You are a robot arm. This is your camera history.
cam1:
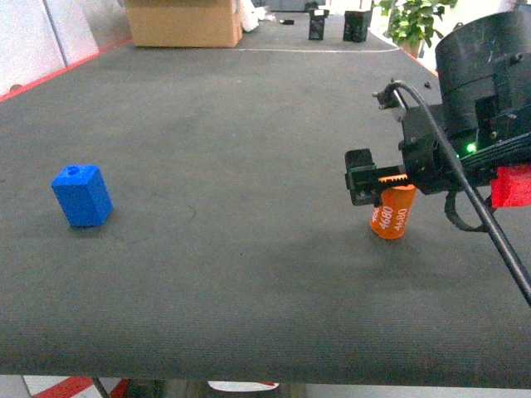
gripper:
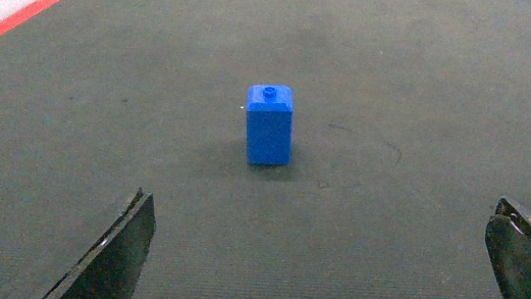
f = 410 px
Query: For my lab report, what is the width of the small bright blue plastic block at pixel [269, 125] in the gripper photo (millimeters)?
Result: 45 mm.
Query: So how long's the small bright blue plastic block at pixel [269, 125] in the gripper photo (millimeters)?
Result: 83 mm.
